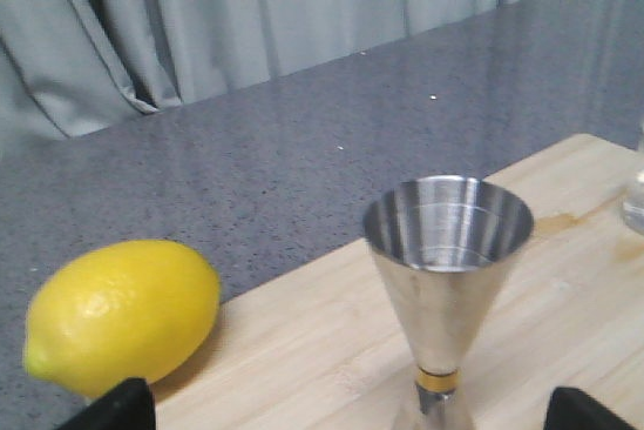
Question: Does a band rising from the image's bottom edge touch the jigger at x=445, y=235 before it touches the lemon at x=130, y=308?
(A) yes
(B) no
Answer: B

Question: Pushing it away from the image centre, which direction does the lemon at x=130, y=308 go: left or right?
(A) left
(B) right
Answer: A

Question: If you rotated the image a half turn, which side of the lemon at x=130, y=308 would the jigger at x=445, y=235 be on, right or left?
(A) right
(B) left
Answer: B

